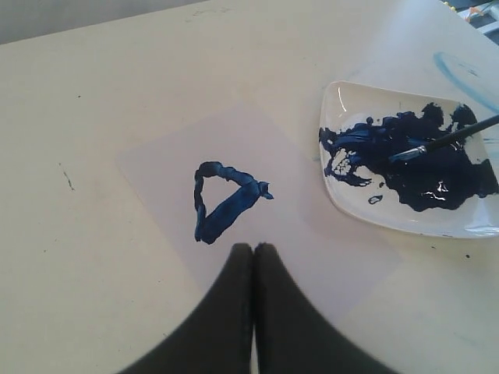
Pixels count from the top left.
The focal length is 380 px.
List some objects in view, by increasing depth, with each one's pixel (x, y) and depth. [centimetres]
- white sheet of paper: [336, 259]; 42.8 cm
- white plate: [345, 104]; 56.1 cm

